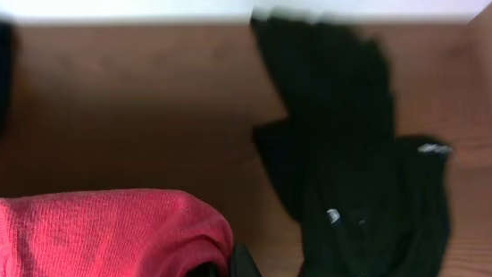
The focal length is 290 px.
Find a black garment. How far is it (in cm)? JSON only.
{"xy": [355, 178], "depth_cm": 50.1}
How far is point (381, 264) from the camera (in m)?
0.459
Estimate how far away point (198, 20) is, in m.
0.634
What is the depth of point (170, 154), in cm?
54.5
